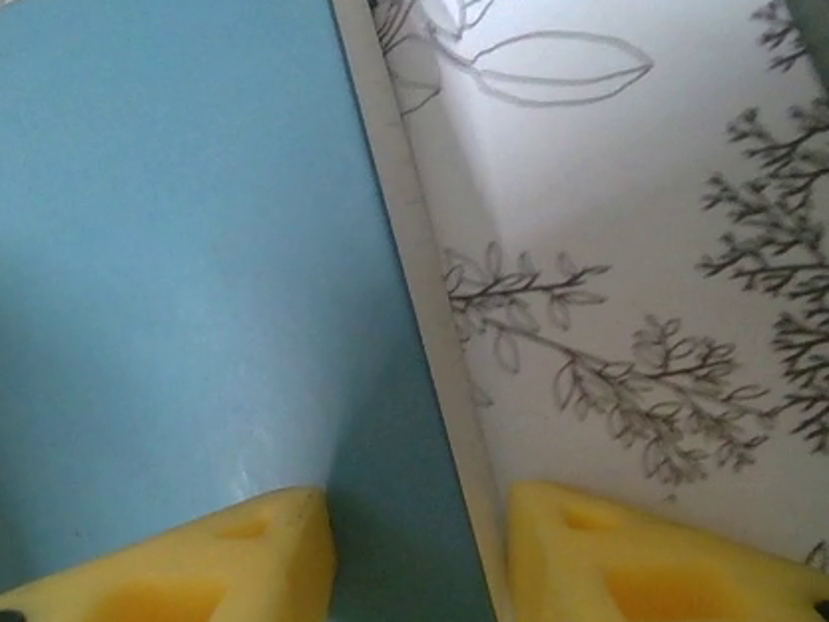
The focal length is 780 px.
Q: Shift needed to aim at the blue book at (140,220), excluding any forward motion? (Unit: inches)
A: Left by 1.4 in and up by 1.2 in.
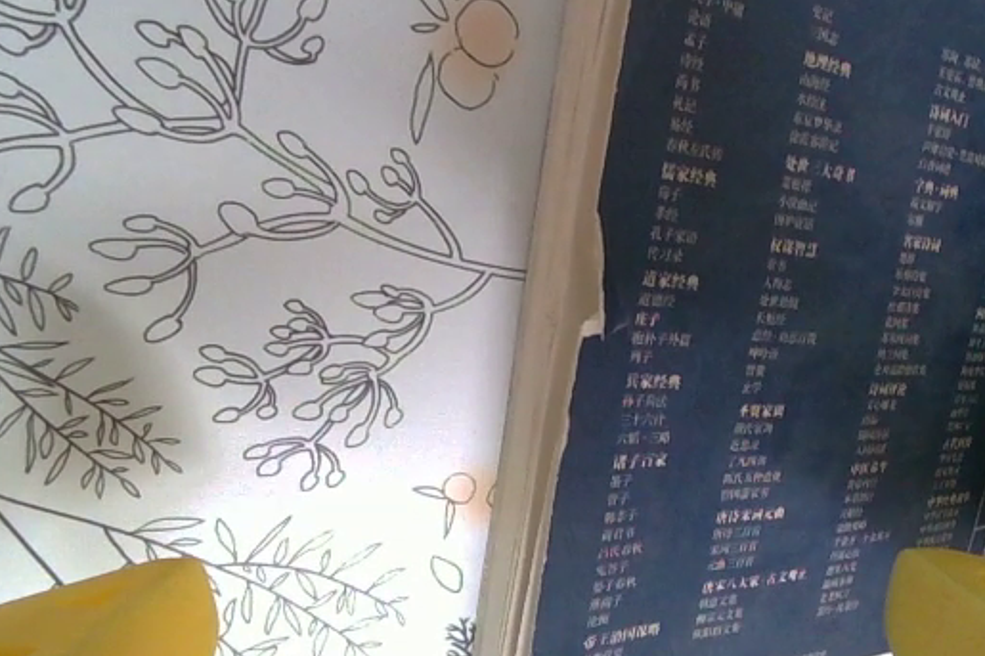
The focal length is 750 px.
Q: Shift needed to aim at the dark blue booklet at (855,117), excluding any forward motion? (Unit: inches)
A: Right by 2.2 in and up by 1.8 in.
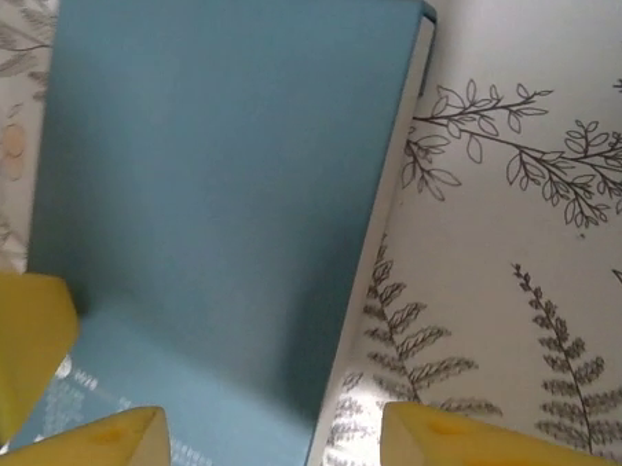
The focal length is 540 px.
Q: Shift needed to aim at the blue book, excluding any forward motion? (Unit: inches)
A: Left by 0.4 in and up by 1.8 in.
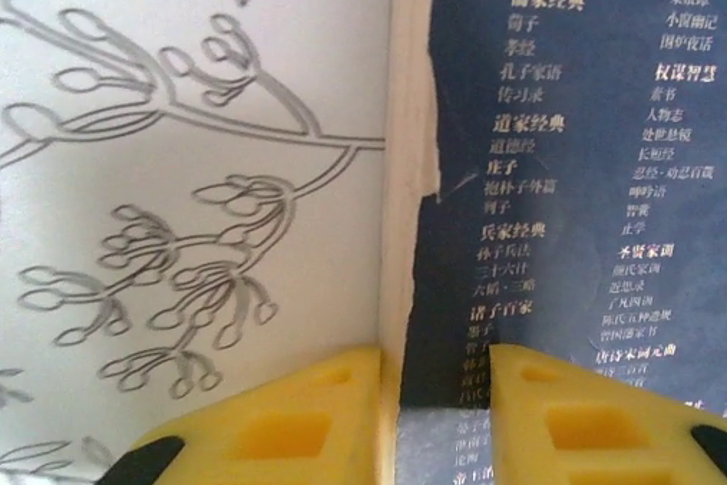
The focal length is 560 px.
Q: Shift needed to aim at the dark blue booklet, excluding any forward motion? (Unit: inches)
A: Right by 1.4 in and up by 1.0 in.
